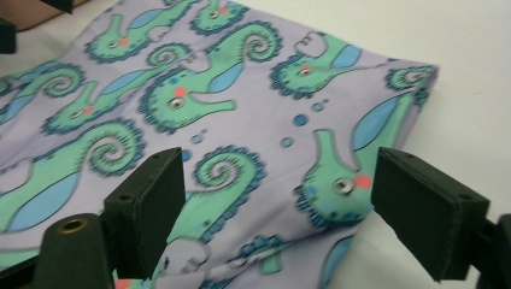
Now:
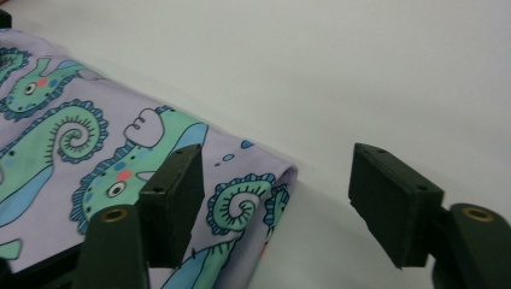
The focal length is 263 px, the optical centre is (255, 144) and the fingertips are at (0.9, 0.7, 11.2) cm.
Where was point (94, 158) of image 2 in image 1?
[273, 60]
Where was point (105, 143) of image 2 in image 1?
[280, 52]
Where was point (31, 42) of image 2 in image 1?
out of view
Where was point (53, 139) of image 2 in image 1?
[243, 44]
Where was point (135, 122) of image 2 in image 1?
[303, 40]
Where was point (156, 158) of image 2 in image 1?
[321, 63]
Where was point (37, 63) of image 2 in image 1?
[210, 1]
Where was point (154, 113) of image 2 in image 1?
[318, 35]
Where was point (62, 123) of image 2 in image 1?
[248, 35]
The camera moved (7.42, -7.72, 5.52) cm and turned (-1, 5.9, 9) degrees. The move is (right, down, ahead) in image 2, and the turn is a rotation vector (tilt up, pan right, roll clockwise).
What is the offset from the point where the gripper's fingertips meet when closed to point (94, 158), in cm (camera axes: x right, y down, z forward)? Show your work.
Match in image 1: (273, 60)
Lens distortion: small
Without the rotation = (273, 60) rotated by (1, -5.9, -9) degrees = (232, 55)
Disparity in x = 232 - 94 = 138 px
Pixels from centre = 232 - 255 = -23 px
Depth = (focal length * move right - pixels from centre * move ahead) / disparity = (263 * 7.42 - (-23) * 5.52) / 138 = (1951.46 - (-126.96)) / 138 = 2078.42 / 138 = 15.1 cm
Right of the camera = (x - centre x) * depth / focal length = (94 - 255) * 15.1 / 263 = -9.2 cm
Down from the camera = (y - centre y) * depth / focal length = (158 - 144) * 15.1 / 263 = 0.8 cm
From the fingertips = (right, down, depth) - fingertips = (-9.2, 0.8, 15.1) - (0.9, 0.7, 11.2) = (-10.1, 0.1, 3.9) cm
Between the fingers? no
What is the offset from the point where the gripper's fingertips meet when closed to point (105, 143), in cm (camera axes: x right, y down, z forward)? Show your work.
Match in image 1: (280, 52)
Lens distortion: small
Without the rotation = (280, 52) rotated by (1, -5.9, -9) degrees = (238, 46)
Disparity in x = 238 - 105 = 133 px
Pixels from centre = 238 - 255 = -17 px
Depth = (focal length * move right - pixels from centre * move ahead) / disparity = (263 * 7.42 - (-17) * 5.52) / 133 = (1951.46 - (-93.84)) / 133 = 2045.3 / 133 = 15.4 cm
Right of the camera = (x - centre x) * depth / focal length = (105 - 255) * 15.4 / 263 = -8.8 cm
Down from the camera = (y - centre y) * depth / focal length = (143 - 144) * 15.4 / 263 = -0.1 cm
From the fingertips = (right, down, depth) - fingertips = (-8.8, -0.1, 15.4) - (0.9, 0.7, 11.2) = (-9.7, -0.8, 4.2) cm
Between the fingers? no
